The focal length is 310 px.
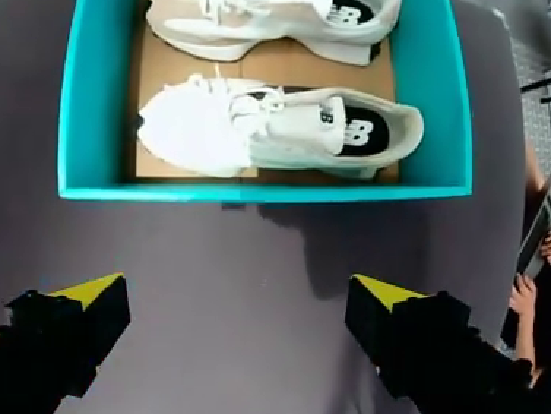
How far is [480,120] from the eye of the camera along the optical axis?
410mm

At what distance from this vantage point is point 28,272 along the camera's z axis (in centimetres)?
33.5

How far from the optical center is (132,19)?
0.304 metres

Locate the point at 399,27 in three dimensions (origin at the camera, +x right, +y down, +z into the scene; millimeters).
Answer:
(173, -229, 334)

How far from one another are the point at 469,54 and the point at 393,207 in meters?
0.300

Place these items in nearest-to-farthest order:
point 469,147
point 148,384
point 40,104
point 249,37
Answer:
point 469,147
point 249,37
point 40,104
point 148,384

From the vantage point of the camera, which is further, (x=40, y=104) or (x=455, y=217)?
(x=455, y=217)

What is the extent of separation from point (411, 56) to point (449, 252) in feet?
0.949

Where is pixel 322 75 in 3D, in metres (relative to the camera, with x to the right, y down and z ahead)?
(0.062, -0.162, 0.358)

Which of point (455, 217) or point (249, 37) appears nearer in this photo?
point (249, 37)

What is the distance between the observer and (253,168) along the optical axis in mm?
362

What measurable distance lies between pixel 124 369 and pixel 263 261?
0.268m

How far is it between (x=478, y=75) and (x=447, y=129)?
248 millimetres

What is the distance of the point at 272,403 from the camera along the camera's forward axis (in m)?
0.409

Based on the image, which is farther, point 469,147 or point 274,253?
point 274,253

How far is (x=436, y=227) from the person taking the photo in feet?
1.349

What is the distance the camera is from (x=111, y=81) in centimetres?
27.7

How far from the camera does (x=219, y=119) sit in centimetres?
26.1

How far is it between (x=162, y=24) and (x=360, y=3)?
236 millimetres

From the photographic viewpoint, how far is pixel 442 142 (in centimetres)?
29.2

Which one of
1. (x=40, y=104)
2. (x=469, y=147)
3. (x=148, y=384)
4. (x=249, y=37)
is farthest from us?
(x=148, y=384)

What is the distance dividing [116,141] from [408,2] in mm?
397

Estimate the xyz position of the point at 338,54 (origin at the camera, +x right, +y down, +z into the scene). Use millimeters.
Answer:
(82, -183, 339)
